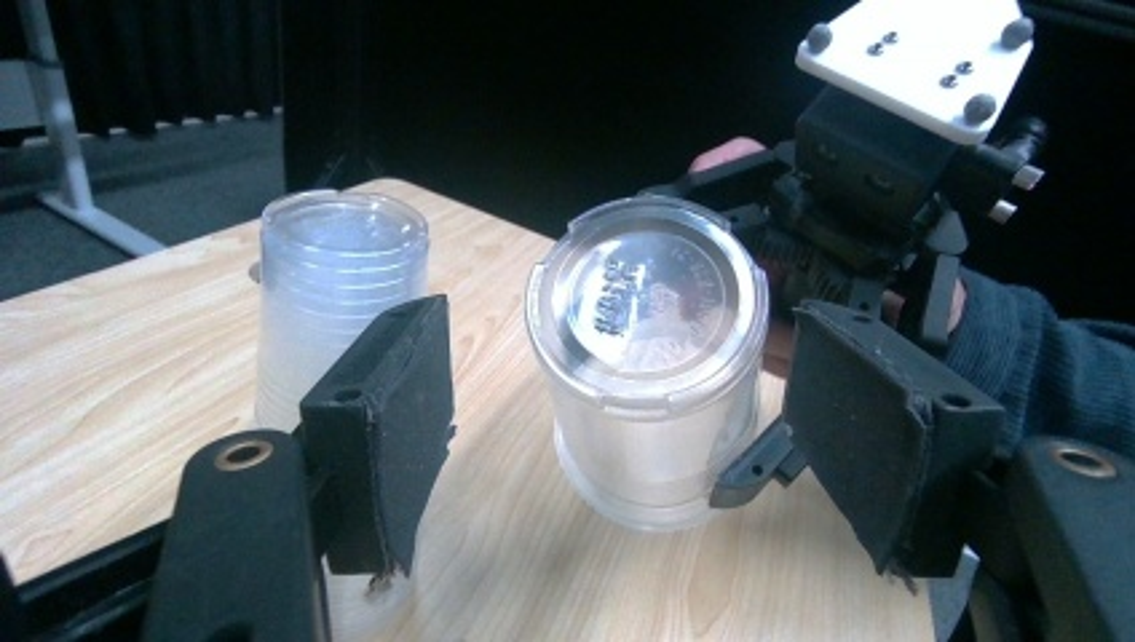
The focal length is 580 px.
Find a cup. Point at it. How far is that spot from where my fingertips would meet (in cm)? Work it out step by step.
Where the fingertips would meet: pixel (616, 360), depth ≈ 11.4 cm
Cup: pixel (649, 290), depth ≈ 12.1 cm
Forward = object depth − fingertip depth = 12.1 − 11.4 = 0.7 cm
Right of the fingertips ≈ 0.7 cm
Down from the fingertips ≈ -1.4 cm
Straight-line distance = √(forward² + right² + down²) = √(0.7² + 0.7² + (-1.4)²) = 1.7 cm
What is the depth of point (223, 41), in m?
2.182
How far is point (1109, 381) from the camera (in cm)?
27.7
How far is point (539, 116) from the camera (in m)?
1.248
